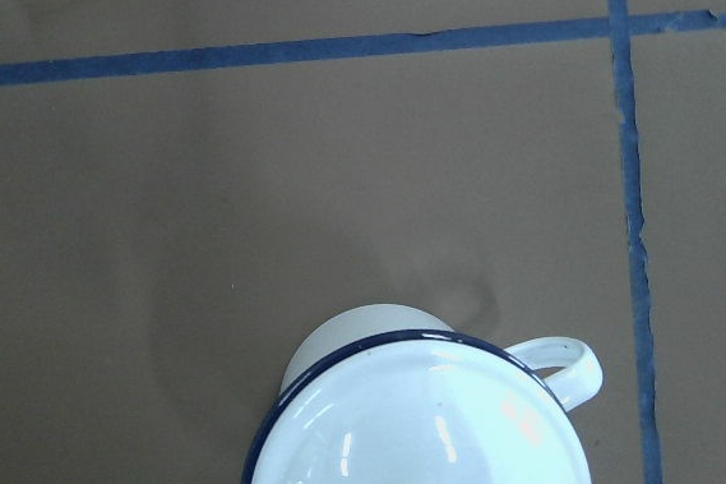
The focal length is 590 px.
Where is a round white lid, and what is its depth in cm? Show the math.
Location: (419, 431)
Endpoints: (259, 430), (573, 430)
Size in the image = 573 - 259 = 314 px
True size ~ 9.3 cm
Depth = focal length * true size / size in the image = 590 * 9.3 / 314 = 17.5 cm
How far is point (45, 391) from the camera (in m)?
0.27
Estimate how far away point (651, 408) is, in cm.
29.4
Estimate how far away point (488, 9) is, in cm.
28.4
